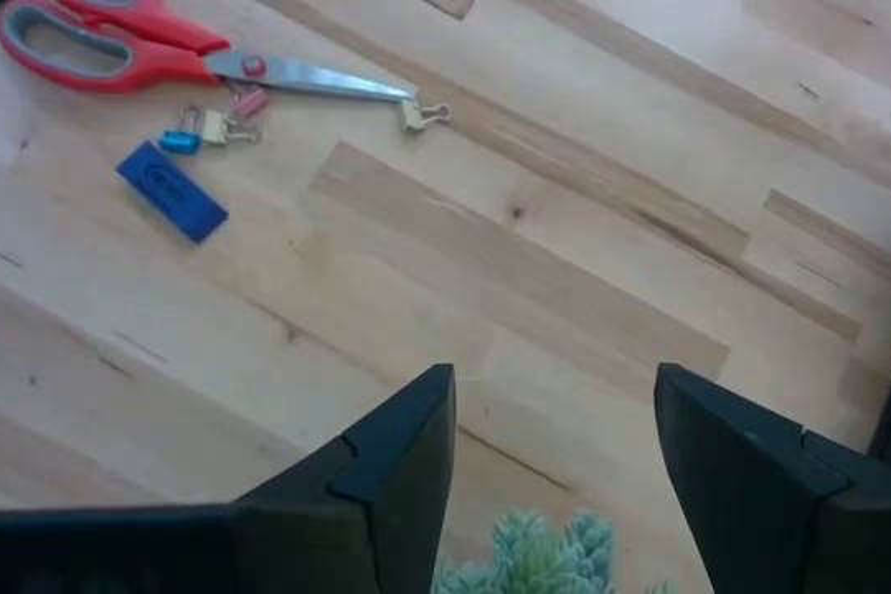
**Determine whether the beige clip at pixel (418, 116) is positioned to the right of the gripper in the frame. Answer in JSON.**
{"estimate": false}

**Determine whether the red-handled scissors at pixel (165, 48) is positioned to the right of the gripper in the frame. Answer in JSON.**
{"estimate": false}

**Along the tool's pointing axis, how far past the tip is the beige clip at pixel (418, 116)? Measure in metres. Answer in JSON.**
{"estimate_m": 0.180}

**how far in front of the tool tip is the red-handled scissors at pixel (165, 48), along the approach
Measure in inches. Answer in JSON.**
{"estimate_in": 7.1}

